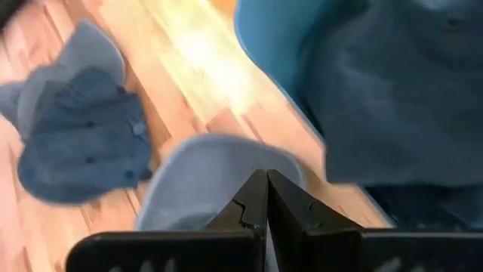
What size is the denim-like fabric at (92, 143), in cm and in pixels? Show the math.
Real size ≈ 17.5 cm
Endpoints: (54, 202), (127, 93)
Size in the image = √((127 - 54)² + (202 - 93)²) = 131 px
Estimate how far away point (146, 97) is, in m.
0.341
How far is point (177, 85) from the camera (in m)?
0.325
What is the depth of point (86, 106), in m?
0.305
